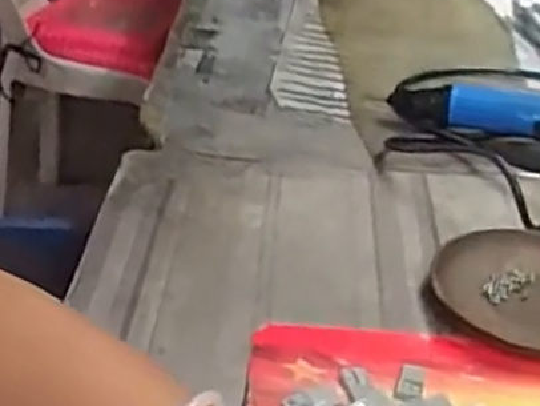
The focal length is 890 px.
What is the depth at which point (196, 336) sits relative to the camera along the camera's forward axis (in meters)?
0.490

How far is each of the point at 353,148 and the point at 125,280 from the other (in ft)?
0.823

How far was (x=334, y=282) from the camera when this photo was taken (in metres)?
0.540

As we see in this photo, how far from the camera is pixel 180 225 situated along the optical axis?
580 mm

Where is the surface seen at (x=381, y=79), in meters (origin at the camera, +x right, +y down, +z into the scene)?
(0.111, -0.123, 0.879)

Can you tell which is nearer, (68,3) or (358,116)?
(358,116)

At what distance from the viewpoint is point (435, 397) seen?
438 millimetres

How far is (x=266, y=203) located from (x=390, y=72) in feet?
1.071

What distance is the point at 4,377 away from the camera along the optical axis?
0.335 m

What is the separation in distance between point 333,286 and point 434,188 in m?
0.150

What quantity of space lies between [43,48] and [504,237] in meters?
1.086

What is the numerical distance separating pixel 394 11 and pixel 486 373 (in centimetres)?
61.1

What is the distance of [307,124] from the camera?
726 mm

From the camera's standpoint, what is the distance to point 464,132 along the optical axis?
2.346 feet

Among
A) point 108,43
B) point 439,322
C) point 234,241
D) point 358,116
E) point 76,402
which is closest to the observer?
point 76,402

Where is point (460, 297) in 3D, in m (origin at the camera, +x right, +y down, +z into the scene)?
(0.111, 0.055, 0.512)

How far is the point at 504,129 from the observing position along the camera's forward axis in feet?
2.294

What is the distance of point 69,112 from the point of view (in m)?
2.366

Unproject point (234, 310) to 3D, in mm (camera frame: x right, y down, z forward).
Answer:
(-20, 62, 516)

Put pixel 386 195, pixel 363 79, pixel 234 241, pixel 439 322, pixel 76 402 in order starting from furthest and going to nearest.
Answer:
pixel 363 79 > pixel 386 195 > pixel 234 241 > pixel 439 322 > pixel 76 402

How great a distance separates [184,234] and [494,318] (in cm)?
20.0

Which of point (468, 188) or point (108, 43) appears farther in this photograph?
point (108, 43)

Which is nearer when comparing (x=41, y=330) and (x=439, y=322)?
(x=41, y=330)
